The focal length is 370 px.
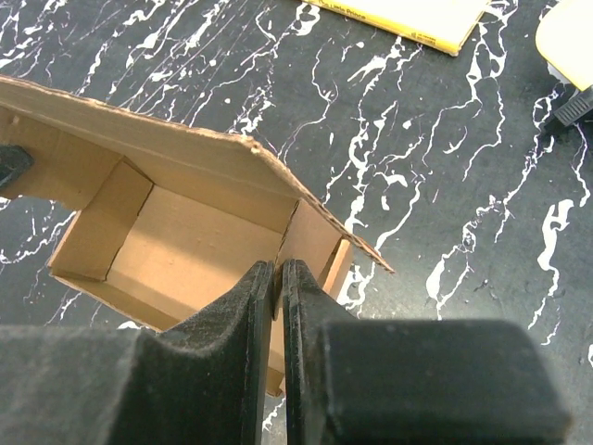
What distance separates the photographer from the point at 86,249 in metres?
0.268

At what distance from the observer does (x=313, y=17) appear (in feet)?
1.099

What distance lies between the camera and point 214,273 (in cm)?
27.6

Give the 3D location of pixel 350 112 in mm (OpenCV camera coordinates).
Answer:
(43, -92, 295)

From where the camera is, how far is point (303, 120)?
0.301 metres

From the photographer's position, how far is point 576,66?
0.241 metres

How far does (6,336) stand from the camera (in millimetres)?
34

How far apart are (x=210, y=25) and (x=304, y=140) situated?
0.168 meters

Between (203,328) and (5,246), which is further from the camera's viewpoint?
(5,246)

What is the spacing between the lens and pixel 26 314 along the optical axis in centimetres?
29.0

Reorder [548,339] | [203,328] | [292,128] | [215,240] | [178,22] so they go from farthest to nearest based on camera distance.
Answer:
[178,22] > [292,128] > [215,240] > [548,339] > [203,328]

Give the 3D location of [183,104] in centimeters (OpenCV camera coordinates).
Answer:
(-10.3, -11.0, 32.9)

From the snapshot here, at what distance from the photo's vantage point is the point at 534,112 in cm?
26.7

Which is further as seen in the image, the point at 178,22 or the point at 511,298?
the point at 178,22

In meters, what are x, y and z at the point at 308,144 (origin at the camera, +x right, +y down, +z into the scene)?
(0.009, -0.066, 0.293)

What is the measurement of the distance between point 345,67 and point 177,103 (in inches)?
6.05

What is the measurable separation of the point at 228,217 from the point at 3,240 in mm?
212

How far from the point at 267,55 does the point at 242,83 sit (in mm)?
36

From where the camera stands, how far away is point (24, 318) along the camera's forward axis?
289 millimetres

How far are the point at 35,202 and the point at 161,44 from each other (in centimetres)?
19.2

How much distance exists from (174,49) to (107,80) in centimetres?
7.3

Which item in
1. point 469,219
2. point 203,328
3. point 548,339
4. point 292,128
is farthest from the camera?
point 292,128

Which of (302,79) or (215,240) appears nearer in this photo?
(215,240)
